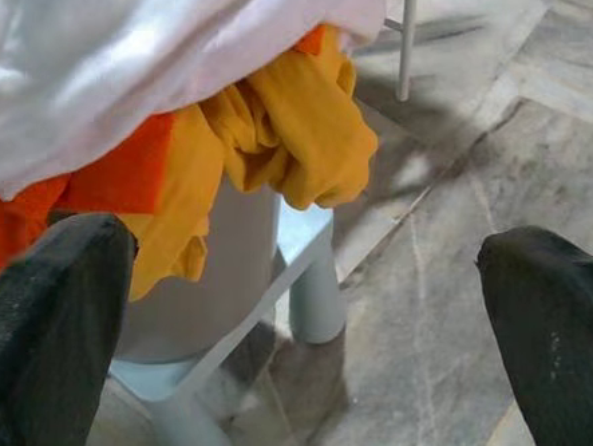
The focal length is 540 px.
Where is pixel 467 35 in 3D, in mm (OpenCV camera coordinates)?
(394, -431, 1278)

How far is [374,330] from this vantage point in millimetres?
838

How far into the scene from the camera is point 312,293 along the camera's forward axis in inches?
28.35

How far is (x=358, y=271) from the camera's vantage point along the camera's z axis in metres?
0.901

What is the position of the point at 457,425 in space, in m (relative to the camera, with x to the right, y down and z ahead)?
(0.222, 0.281, 0.749)

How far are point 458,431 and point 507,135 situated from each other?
0.607 metres

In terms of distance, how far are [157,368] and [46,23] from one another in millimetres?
385

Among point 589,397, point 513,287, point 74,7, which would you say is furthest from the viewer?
point 74,7

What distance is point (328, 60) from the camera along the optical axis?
265mm

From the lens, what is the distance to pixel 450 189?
1.009m

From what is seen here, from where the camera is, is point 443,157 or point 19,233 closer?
point 19,233

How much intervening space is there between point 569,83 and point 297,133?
111.5 centimetres

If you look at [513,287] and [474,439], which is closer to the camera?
[513,287]

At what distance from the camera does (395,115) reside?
1.120m

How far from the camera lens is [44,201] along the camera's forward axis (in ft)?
0.725

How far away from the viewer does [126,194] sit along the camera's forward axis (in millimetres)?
228

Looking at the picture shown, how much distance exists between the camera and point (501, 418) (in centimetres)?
75.4

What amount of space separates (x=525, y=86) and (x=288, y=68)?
1.067 meters

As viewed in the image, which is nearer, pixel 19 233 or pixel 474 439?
pixel 19 233

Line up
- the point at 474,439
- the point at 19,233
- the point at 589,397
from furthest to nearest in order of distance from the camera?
the point at 474,439 > the point at 19,233 > the point at 589,397

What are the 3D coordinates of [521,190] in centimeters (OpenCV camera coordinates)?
(41.1, -5.7, 100.8)

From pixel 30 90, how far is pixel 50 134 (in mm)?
16

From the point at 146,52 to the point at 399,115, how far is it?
979 millimetres
